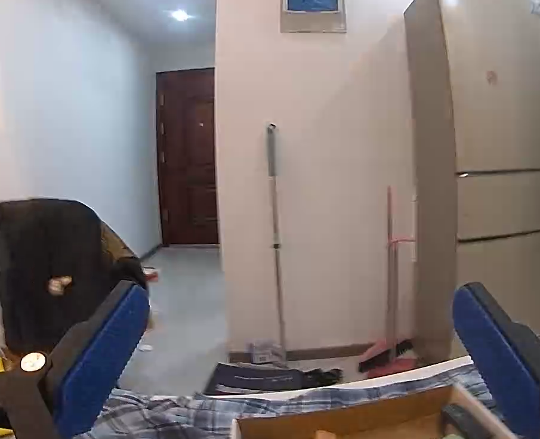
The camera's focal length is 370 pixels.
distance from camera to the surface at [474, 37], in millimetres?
1095 mm
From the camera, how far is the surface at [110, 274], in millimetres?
1341 mm
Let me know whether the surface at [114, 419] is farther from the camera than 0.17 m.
yes
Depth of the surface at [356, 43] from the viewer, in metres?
1.592 m
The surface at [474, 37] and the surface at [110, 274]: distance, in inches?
65.8 in
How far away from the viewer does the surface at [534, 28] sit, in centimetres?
105.8 cm
